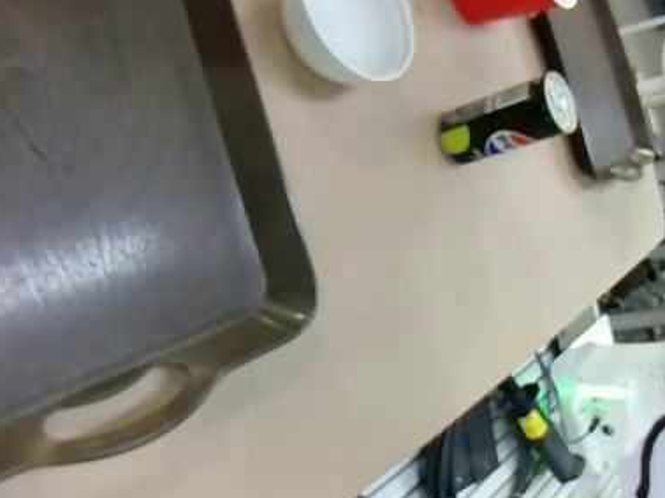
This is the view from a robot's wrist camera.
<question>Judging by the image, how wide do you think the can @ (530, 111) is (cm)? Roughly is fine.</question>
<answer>A grasp on the can @ (530, 111) requires a jaw opening of about 5 centimeters.</answer>
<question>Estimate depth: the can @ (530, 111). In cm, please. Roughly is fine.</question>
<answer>Looking through the camera, the can @ (530, 111) is about 48 centimeters away.</answer>
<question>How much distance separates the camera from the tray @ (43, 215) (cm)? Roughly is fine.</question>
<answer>The distance from the camera to the tray @ (43, 215) is 30 centimeters.</answer>
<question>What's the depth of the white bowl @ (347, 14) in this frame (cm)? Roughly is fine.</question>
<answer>In camera coordinates, the white bowl @ (347, 14) has a depth of 47 centimeters.</answer>
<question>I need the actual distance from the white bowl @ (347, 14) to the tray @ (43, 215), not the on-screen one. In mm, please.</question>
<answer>Straight-line distance, the white bowl @ (347, 14) to the tray @ (43, 215): 291 millimeters.</answer>
